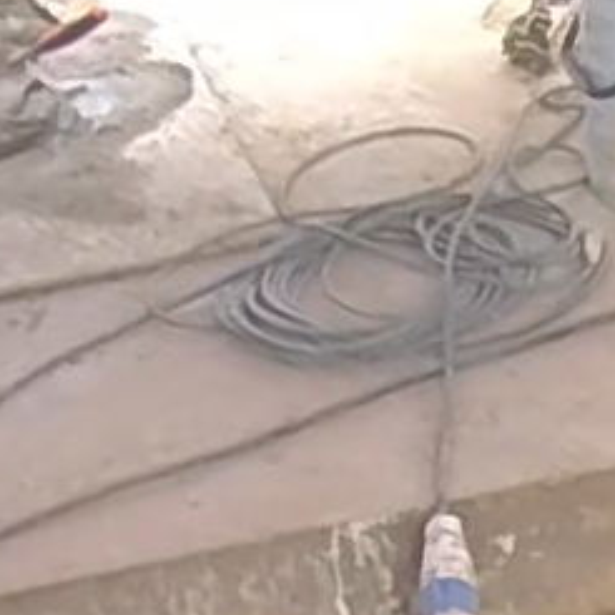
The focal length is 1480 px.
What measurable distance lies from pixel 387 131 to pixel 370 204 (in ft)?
0.938

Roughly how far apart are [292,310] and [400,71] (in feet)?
2.907

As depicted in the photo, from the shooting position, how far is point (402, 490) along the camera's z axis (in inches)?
57.76

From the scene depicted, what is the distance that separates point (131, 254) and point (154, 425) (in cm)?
38.6

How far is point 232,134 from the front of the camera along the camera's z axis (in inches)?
90.84

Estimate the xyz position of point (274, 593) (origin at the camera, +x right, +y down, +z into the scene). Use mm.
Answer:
(-32, 283, 1459)

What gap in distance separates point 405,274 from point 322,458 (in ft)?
1.103

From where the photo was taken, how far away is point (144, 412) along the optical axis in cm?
166.7

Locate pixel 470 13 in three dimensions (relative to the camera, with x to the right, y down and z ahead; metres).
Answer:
(0.300, -0.537, 2.729)

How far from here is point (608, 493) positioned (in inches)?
57.22

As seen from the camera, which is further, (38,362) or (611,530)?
(38,362)

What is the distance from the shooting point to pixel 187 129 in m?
2.339

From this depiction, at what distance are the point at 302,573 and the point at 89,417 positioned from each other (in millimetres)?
350

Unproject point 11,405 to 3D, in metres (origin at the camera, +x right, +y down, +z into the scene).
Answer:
(-0.338, 0.113, 1.723)

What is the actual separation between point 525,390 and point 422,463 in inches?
6.29

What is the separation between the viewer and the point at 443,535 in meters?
1.370

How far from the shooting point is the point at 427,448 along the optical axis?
59.73 inches

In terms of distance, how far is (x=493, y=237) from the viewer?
184.5 cm

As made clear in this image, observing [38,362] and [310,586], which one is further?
[38,362]

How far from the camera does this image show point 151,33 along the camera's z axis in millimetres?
2769
